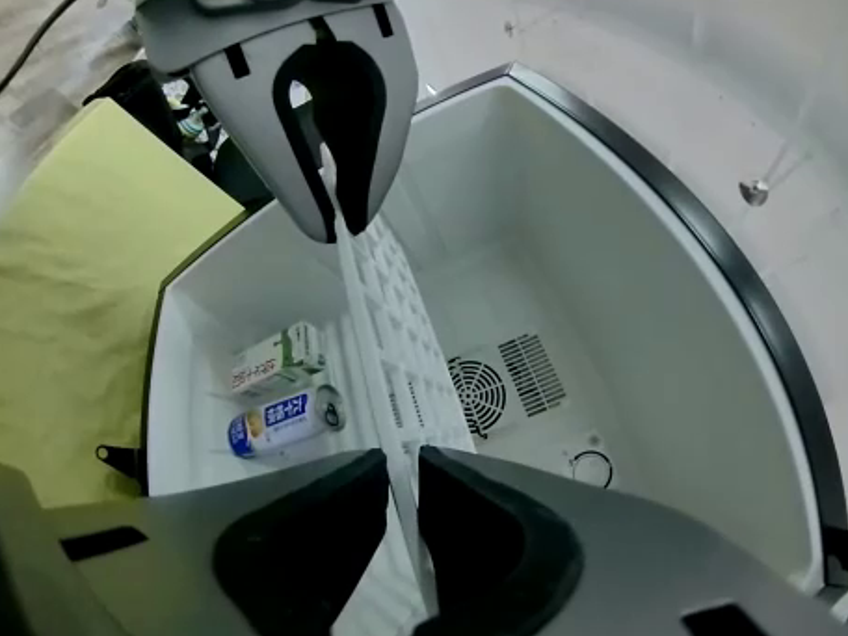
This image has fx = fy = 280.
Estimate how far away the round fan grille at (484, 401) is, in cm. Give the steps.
Real span ≈ 7.8 cm
Endpoints: (470, 358), (493, 425)
Span in pixels = √((493 − 470)² + (425 − 358)²) = 71 px
Distance from the camera = focal length × real span / span in pixels = 280 × 7.8 / 71 = 30.8 cm
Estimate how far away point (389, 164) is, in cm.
13.4
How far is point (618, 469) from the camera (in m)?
0.222
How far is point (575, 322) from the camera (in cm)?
28.1
